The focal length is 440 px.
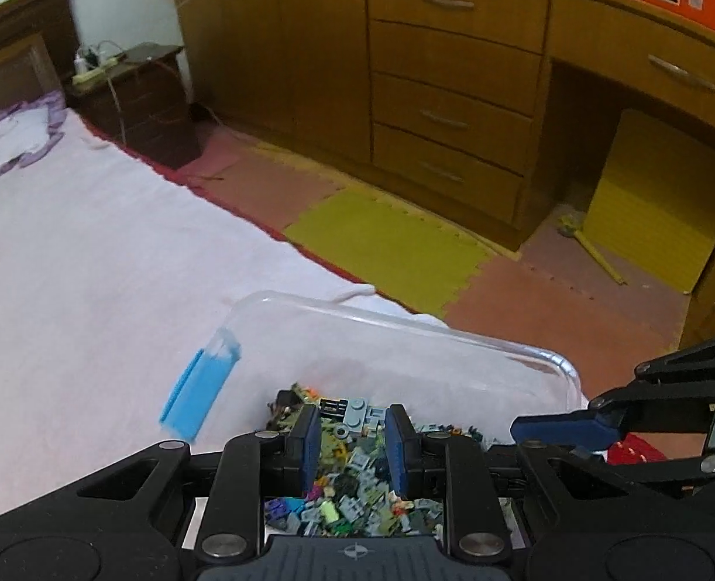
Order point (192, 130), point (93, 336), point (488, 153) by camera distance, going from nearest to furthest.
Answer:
point (93, 336), point (488, 153), point (192, 130)

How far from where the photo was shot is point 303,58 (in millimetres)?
1265

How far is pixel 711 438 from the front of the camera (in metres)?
0.093

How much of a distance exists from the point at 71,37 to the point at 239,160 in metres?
0.917

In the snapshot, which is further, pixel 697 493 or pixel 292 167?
pixel 292 167

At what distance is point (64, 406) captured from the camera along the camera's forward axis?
1.379ft

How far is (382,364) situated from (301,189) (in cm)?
113.5

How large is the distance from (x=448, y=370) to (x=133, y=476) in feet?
1.248

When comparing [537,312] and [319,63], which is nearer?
[537,312]

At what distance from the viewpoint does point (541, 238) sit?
124.9 centimetres

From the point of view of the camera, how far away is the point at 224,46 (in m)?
1.478

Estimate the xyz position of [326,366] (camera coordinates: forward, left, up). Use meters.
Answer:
(0.437, 0.032, -0.076)

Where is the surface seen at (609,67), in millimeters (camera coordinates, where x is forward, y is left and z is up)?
(700, -508, 460)

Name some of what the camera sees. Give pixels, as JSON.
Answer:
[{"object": "clear plastic bin", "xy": [552, 356]}, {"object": "grey flat brick", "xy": [359, 415]}]

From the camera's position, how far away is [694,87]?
59.0 cm

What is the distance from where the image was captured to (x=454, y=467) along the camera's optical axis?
84 mm

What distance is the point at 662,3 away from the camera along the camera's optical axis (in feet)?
1.864

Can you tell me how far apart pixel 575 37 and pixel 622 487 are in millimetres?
938
